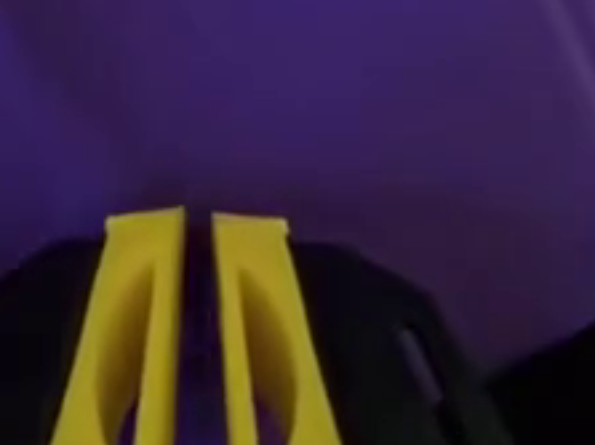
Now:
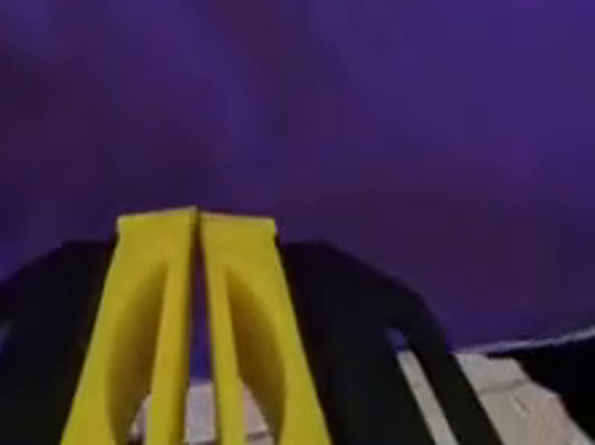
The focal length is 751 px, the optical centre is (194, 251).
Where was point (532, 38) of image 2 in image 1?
[440, 69]
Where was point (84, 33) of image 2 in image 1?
out of view
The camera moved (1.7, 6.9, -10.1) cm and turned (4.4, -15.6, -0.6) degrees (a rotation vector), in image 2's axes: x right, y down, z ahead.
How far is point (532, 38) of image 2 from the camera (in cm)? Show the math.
In image 1: (440, 69)
Lens distortion: too large to triangulate
Depth by eye ~ 44.7 cm
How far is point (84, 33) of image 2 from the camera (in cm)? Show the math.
In image 1: out of view, so can't triangulate
Depth by eye ~ 35.5 cm
